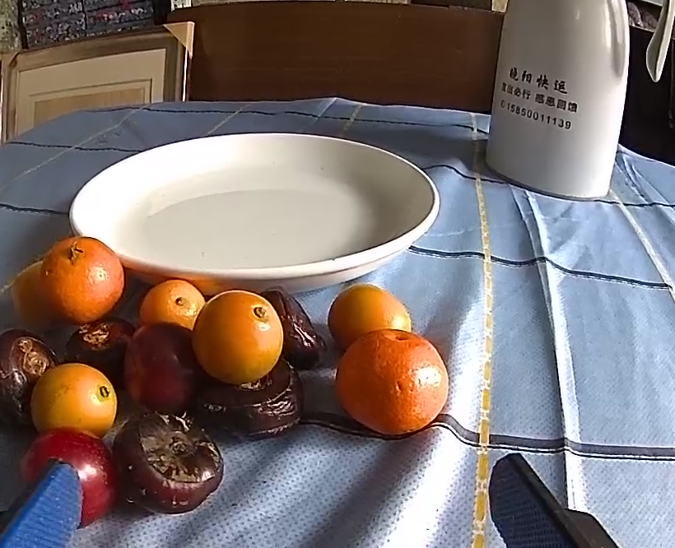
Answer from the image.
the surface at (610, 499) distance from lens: 17.6 cm
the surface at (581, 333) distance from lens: 27.3 cm
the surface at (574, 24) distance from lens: 38.8 cm
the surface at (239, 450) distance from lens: 20.0 cm
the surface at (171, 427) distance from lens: 17.7 cm
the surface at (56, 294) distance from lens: 21.6 cm
